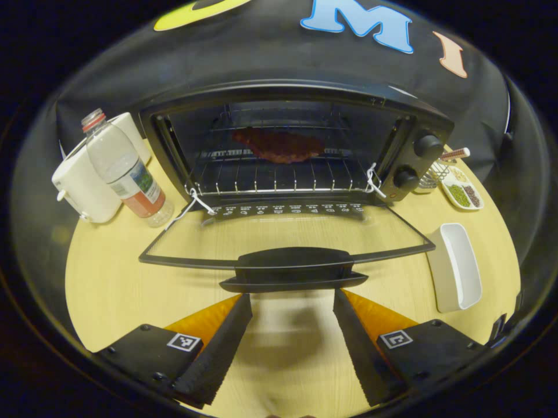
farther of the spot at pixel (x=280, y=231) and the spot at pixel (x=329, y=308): The spot at pixel (x=280, y=231)
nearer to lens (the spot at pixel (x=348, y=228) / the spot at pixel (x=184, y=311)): The spot at pixel (x=184, y=311)
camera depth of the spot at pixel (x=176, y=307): 177 mm
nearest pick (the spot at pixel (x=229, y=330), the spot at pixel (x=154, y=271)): The spot at pixel (x=229, y=330)
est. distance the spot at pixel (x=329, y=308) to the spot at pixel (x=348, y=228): 124 mm
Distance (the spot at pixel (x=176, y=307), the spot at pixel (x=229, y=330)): 147 mm
